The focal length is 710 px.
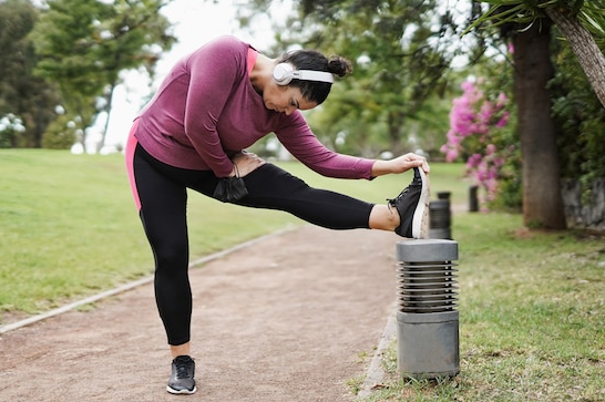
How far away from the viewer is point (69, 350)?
5.16m

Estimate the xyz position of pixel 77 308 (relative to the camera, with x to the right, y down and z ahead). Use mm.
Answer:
(-2171, 1035, 6813)

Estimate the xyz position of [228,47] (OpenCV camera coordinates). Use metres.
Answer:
(-0.37, -0.77, 3.57)

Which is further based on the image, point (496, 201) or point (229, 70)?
point (496, 201)

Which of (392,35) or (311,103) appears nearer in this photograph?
(311,103)

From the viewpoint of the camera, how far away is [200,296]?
25.6 ft

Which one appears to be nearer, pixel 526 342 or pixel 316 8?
pixel 526 342

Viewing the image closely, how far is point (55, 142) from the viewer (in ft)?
106

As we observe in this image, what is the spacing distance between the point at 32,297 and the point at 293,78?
4541 mm

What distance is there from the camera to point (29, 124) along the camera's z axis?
35.6 m

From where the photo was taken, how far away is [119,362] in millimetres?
4791

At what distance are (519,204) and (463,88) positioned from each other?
3305 millimetres

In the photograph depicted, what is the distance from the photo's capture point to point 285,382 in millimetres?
4219

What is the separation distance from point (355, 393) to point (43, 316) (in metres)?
3.57

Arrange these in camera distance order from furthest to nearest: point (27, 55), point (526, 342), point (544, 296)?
point (27, 55), point (544, 296), point (526, 342)

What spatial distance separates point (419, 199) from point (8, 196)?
1014cm

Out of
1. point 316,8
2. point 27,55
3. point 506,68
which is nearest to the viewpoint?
point 316,8

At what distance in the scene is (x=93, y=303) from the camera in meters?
7.11

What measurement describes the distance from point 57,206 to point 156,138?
9439 mm

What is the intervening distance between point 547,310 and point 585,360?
58.7 inches

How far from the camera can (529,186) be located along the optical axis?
39.3ft

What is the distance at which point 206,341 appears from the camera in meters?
5.48

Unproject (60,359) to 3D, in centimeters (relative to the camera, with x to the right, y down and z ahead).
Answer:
(-168, 110, 489)
